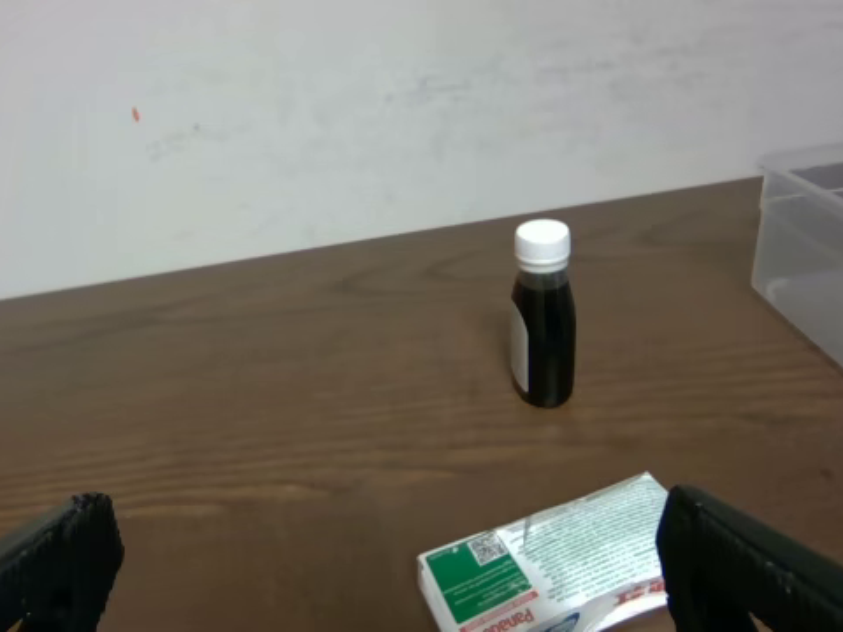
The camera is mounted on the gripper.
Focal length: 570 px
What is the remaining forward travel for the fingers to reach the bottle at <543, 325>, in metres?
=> 0.223 metres
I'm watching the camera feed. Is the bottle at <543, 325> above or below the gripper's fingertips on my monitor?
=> above
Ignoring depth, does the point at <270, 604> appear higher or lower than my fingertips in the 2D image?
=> lower
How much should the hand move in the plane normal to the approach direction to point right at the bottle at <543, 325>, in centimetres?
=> 9.8 centimetres right, 7.7 centimetres down
